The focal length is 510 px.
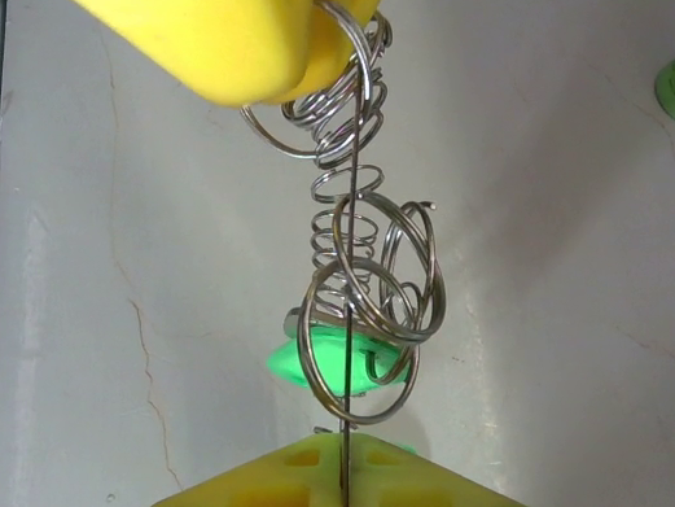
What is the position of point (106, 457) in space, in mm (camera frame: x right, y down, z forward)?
(-103, 91, 221)

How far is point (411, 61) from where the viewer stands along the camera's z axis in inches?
12.65

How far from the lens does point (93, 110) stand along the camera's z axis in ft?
0.880

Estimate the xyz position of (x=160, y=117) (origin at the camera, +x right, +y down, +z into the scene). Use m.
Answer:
(-0.095, -0.073, 0.275)

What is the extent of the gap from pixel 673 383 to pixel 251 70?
32.5 cm

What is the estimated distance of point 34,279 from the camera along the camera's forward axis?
0.778ft

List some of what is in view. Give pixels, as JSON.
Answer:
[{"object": "rings", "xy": [371, 307]}, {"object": "green key", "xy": [338, 361]}]

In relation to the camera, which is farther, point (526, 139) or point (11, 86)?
point (526, 139)

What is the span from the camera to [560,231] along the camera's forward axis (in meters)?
0.307

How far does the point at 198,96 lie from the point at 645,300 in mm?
288

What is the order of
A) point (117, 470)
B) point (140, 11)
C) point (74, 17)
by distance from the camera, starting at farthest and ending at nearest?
point (74, 17) → point (117, 470) → point (140, 11)

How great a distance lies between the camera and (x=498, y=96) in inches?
12.89

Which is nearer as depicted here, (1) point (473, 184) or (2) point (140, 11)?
(2) point (140, 11)

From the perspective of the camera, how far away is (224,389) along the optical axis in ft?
0.787

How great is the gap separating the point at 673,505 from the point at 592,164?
0.669ft

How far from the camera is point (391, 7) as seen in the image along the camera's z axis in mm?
331

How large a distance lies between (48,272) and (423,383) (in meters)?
0.192

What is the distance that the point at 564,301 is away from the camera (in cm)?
29.3
